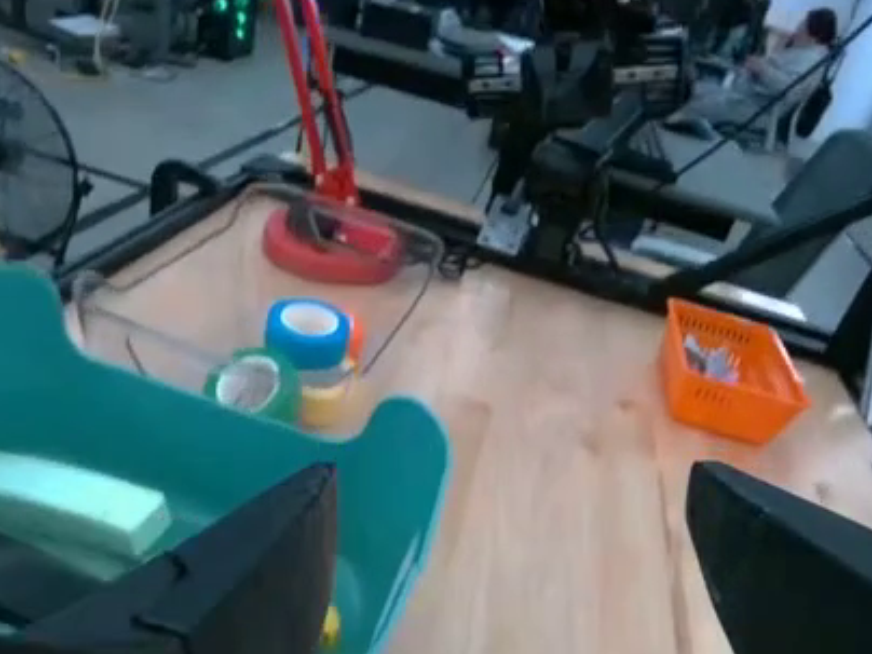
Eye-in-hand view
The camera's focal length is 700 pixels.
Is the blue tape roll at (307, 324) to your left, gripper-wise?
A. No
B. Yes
B.
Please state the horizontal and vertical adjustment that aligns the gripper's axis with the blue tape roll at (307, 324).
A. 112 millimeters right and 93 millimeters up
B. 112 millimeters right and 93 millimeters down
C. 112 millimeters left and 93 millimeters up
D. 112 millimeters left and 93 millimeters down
D.
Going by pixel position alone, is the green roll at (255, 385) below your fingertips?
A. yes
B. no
B.
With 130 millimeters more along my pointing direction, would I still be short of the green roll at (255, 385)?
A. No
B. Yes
B.
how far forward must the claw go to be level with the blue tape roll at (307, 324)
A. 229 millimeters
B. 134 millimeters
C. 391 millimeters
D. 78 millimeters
C.
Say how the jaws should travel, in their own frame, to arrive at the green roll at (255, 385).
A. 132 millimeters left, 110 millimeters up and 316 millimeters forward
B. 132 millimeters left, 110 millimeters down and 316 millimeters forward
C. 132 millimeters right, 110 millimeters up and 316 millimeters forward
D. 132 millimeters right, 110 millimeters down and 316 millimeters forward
B.
